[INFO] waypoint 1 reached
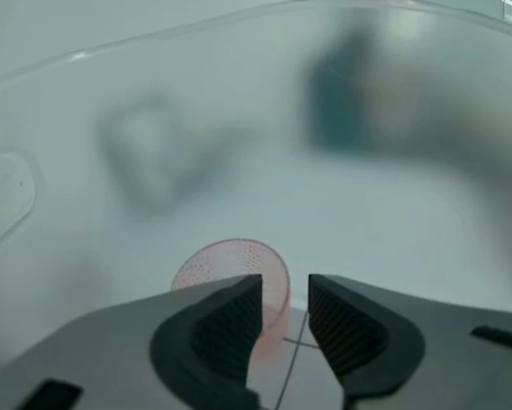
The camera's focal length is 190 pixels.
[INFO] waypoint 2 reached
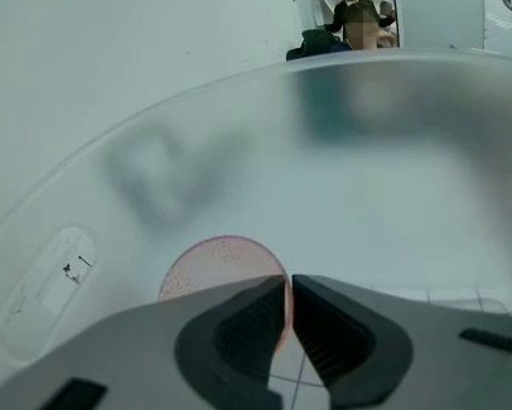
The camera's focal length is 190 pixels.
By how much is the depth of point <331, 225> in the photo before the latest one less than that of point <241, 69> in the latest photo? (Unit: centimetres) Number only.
27.8
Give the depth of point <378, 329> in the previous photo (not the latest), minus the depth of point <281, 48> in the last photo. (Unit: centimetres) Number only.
-75.9
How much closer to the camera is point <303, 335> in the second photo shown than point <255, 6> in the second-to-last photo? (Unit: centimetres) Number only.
19.7
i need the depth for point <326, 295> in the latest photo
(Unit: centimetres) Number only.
8.0
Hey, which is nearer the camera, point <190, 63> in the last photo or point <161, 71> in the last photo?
point <161, 71> in the last photo
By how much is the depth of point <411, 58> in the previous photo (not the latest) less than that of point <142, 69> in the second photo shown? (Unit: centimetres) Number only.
11.6
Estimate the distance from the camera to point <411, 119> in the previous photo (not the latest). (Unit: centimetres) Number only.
21.9
